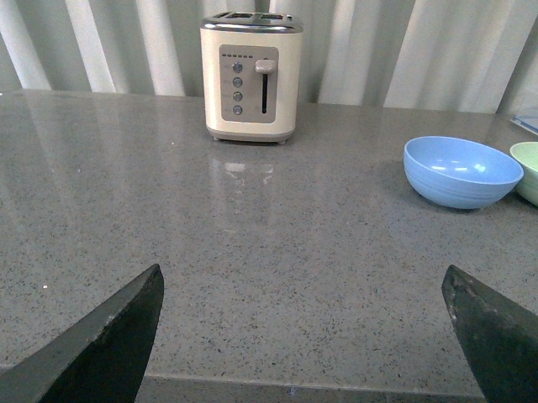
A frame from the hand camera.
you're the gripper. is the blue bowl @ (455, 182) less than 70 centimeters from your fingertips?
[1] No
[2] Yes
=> [2] Yes
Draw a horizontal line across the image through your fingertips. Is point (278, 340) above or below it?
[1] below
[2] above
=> [1] below
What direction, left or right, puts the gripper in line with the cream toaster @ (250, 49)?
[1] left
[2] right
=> [1] left
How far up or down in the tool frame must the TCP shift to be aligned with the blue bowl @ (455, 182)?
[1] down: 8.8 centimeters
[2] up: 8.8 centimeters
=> [1] down: 8.8 centimeters
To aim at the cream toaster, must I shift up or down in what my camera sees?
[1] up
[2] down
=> [1] up
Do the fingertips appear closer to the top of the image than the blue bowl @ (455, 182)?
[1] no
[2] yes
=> [1] no
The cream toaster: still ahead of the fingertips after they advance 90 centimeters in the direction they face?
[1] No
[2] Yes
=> [1] No
